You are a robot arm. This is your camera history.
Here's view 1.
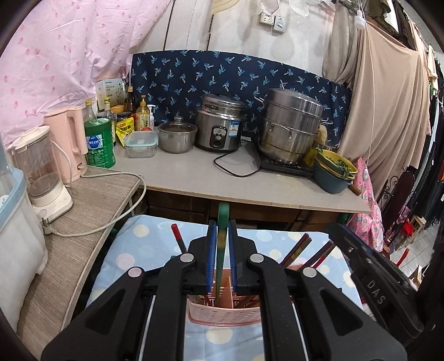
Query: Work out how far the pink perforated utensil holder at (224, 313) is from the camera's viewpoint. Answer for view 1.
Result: about 184 millimeters
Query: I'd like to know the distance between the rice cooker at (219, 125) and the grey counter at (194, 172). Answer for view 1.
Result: about 251 millimeters
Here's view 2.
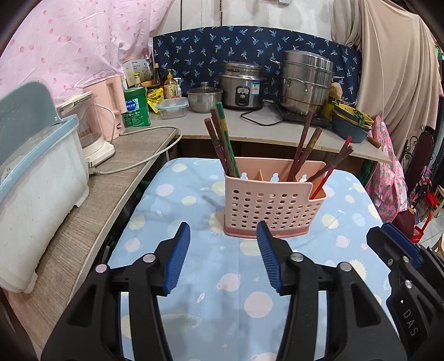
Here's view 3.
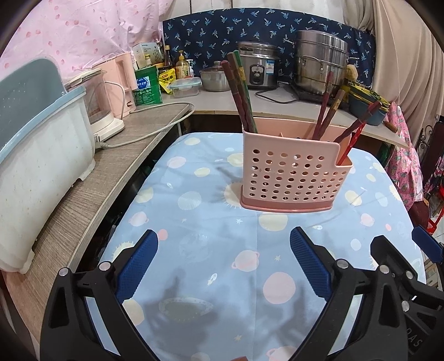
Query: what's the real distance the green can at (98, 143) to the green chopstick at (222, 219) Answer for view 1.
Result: about 593 millimeters
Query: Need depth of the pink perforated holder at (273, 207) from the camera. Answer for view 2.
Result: about 268 millimeters
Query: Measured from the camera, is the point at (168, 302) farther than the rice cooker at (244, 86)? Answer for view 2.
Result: no
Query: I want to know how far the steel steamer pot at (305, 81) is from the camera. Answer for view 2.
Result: about 611 millimeters
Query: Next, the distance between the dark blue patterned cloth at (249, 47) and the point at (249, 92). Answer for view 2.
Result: about 382 millimeters
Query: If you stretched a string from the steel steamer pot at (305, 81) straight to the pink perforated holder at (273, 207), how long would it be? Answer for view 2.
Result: about 667 millimeters
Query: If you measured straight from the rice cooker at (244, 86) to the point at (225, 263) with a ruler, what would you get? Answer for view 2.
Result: about 778 millimeters
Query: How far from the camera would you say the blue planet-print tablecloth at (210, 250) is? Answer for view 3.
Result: about 245 millimeters
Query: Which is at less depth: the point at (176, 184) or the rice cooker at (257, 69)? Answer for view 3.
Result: the point at (176, 184)
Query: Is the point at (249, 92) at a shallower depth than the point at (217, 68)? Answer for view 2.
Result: yes
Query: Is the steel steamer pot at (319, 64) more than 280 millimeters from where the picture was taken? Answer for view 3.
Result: yes
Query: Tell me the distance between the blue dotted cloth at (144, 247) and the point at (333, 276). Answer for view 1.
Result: about 516 millimeters
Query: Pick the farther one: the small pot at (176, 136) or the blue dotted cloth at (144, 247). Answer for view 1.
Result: the small pot
